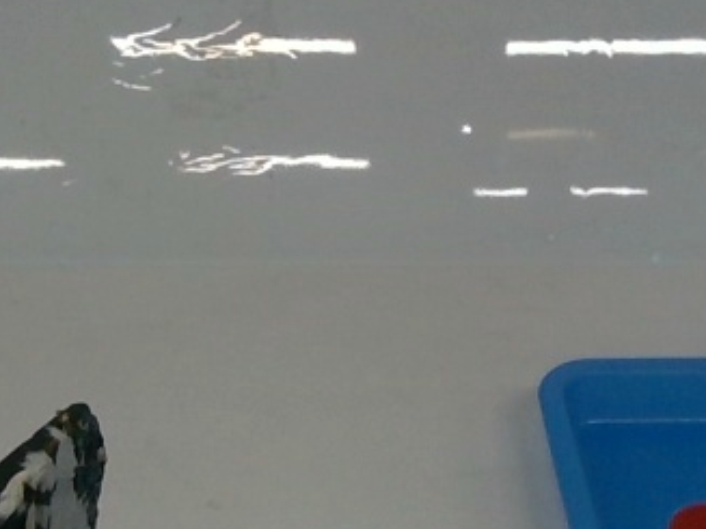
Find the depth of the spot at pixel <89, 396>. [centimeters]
Approximately 54.2 cm.
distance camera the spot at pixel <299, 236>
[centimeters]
Maybe 67.4 cm.
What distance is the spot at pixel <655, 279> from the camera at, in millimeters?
Estimated at 641 mm.
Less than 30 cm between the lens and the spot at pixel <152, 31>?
No
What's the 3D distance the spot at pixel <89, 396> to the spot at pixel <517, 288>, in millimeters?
The distance is about 301 mm.
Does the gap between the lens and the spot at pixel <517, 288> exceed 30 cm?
Yes
